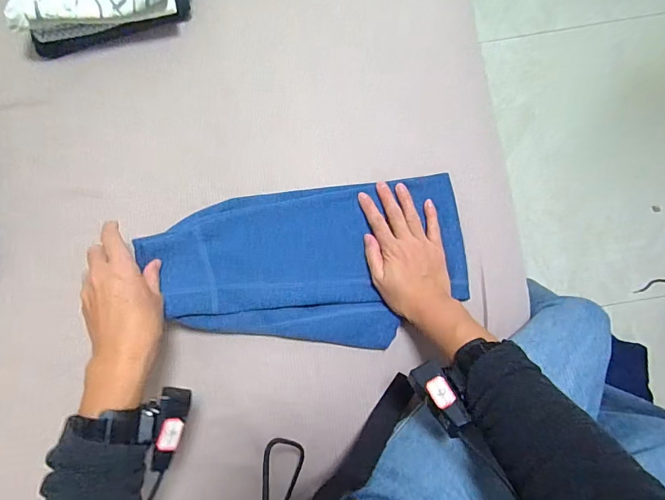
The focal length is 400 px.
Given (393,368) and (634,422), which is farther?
(634,422)

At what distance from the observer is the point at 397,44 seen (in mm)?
542

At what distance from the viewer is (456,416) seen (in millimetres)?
370

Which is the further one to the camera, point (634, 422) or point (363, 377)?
point (634, 422)

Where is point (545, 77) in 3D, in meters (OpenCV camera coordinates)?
(0.555, -0.447, 1.036)

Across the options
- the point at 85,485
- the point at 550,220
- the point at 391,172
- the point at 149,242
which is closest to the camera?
the point at 85,485

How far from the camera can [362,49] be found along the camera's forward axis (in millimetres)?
542

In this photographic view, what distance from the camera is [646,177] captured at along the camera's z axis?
992 millimetres

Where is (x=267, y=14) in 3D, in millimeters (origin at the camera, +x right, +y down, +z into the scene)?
(-91, -327, 552)

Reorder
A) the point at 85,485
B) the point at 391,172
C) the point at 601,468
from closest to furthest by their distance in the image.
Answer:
the point at 601,468 < the point at 85,485 < the point at 391,172

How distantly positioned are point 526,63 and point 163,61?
935 mm

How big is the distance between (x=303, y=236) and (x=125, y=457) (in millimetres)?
280

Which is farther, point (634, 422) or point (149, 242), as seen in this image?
point (634, 422)

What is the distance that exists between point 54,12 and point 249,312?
425 mm

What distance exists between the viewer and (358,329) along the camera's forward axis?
47.6 centimetres

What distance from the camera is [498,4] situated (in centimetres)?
107.0

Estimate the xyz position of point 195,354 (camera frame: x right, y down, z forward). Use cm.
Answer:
(-16.3, 12.5, 47.5)

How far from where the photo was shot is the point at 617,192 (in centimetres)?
97.8

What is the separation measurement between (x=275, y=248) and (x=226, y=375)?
163 mm

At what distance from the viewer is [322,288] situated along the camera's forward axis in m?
0.478

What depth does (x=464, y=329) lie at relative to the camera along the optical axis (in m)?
0.411

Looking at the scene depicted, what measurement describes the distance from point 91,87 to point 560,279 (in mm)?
1049

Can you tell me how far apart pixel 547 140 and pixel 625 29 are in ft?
1.436
